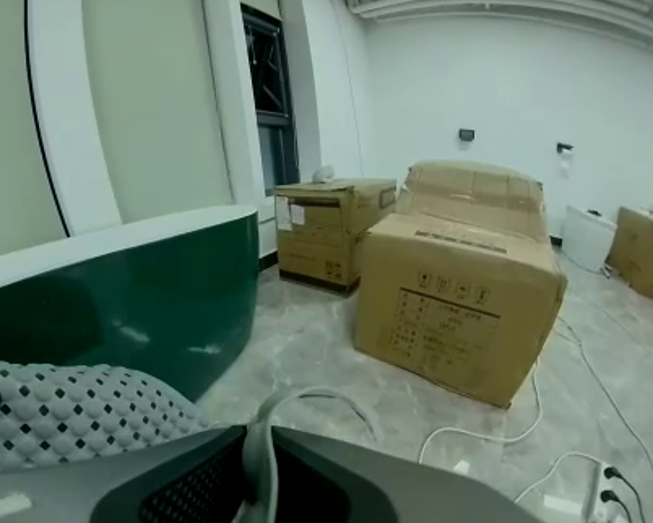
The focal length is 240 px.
Q: If you measured from the camera, would the surface at (x=273, y=315) or the surface at (x=200, y=179) be closer?
A: the surface at (x=273, y=315)
Q: Tell me how far into the scene the surface at (x=125, y=361) sits, measured from the camera.
A: about 0.341 m
Q: How far would I have to move to get from the surface at (x=273, y=315) to the surface at (x=380, y=179) in a straight line?
A: about 1.072 m
Q: The surface at (x=207, y=358): less than 0.27 m from camera? Write 1 for yes and 0 for no.
A: 0
Q: Depth-wise, the surface at (x=268, y=332) or the surface at (x=380, y=179): which comes first?
A: the surface at (x=268, y=332)
